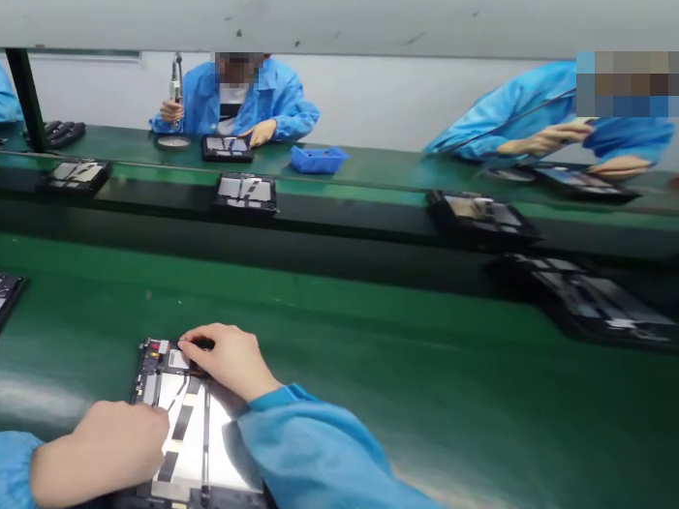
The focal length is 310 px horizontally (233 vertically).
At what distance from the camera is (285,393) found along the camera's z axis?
34.4 centimetres

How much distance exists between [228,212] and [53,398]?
2.106ft

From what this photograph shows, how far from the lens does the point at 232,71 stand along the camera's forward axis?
1033 mm

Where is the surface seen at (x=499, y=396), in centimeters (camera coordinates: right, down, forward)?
(18.6, 25.1, 58.6)

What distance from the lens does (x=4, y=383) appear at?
0.238 meters

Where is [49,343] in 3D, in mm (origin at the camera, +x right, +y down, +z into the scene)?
(-359, 167, 306)

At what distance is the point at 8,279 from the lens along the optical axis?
33.3 cm

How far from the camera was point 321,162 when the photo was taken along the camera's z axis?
108.2cm

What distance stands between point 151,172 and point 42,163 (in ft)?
1.383

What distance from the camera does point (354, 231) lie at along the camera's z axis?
86.8cm

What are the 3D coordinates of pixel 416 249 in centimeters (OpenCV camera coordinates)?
(13.8, -1.0, 86.5)

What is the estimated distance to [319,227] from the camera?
0.855m

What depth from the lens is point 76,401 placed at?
0.896 ft

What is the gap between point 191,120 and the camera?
118.6 centimetres
